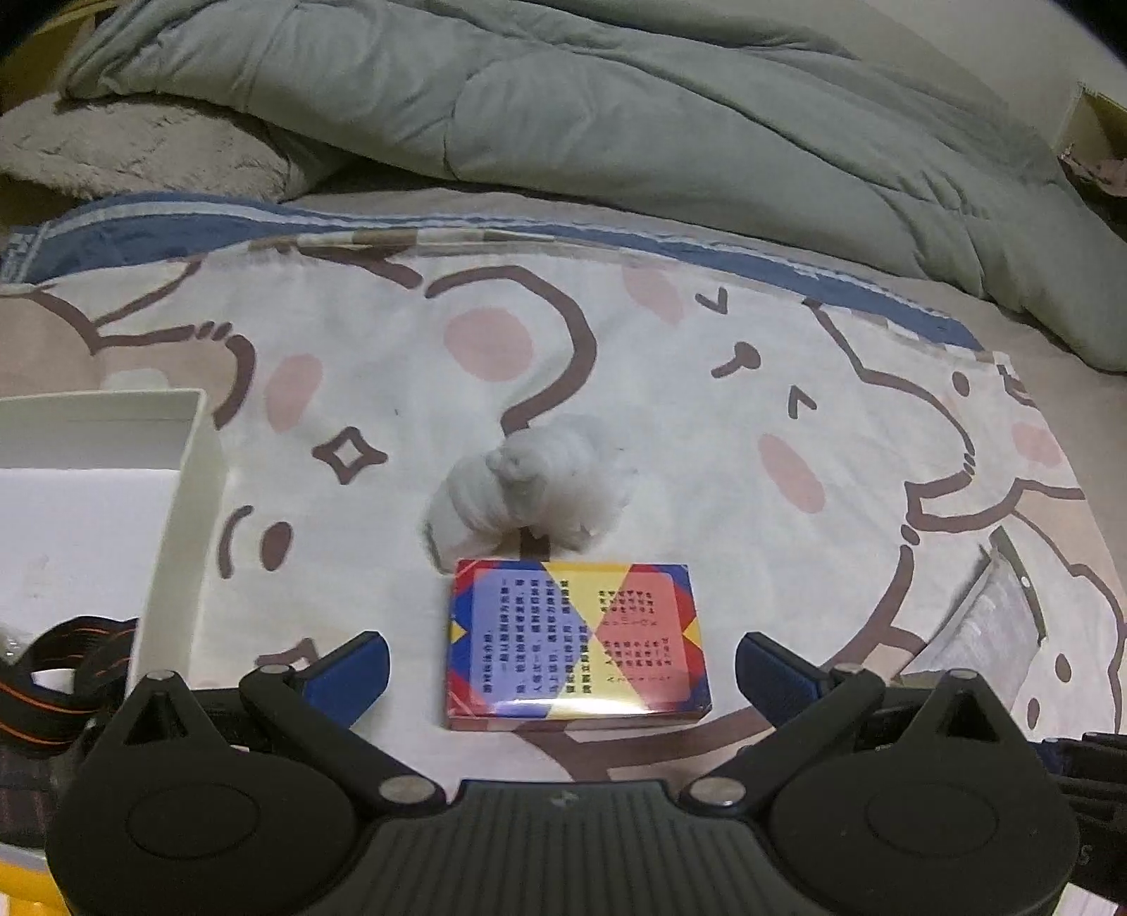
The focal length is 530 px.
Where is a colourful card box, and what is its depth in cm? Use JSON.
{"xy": [584, 644], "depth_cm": 17.8}
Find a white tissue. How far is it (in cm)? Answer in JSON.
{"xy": [557, 478], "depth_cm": 17.8}
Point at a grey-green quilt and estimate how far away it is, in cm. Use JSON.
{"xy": [745, 125], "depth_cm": 40.7}
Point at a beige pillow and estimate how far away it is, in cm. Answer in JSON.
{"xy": [213, 138], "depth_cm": 29.2}
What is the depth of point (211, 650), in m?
0.17
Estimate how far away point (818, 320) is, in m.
0.32
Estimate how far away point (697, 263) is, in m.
0.33
